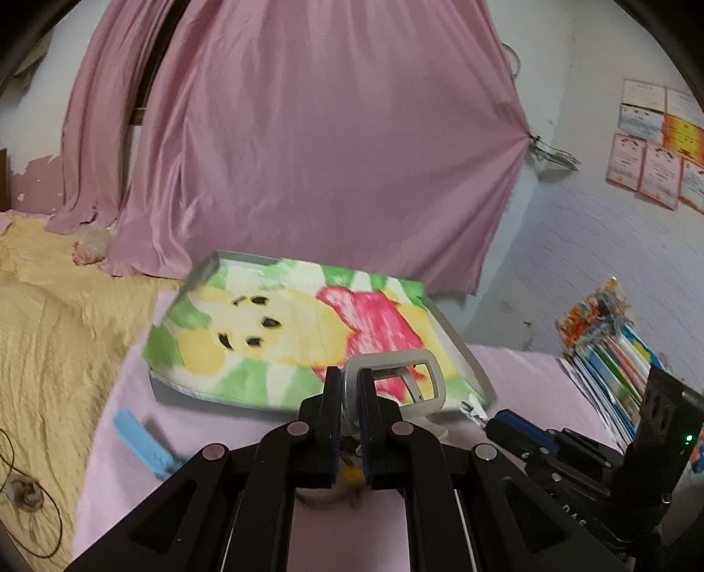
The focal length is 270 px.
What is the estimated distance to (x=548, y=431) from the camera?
144 millimetres

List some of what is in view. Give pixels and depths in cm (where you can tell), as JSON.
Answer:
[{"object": "pale wall", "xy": [587, 246]}, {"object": "yellow bedspread", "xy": [52, 317]}, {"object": "pink curtain", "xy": [308, 145], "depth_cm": 85.9}]

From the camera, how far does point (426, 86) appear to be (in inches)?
32.23

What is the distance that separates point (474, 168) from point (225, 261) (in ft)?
3.491

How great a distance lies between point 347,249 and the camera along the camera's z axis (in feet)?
3.490

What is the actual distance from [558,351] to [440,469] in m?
1.253

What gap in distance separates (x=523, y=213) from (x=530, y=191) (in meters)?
0.135

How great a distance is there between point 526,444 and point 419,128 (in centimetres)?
106.4

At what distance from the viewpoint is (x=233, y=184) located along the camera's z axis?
0.822m

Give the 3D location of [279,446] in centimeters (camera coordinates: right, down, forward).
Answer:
(-2.1, 4.5, 6.5)

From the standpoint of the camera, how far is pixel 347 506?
0.152 m

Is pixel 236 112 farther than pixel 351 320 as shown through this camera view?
Yes

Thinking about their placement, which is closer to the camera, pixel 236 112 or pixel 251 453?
pixel 251 453

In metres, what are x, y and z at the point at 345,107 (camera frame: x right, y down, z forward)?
(-0.020, -0.646, 0.830)

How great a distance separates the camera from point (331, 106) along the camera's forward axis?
2.682 feet

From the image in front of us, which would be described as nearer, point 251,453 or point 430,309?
point 251,453

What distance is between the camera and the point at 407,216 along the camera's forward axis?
1.060 metres

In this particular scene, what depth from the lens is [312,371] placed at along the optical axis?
26.3 cm
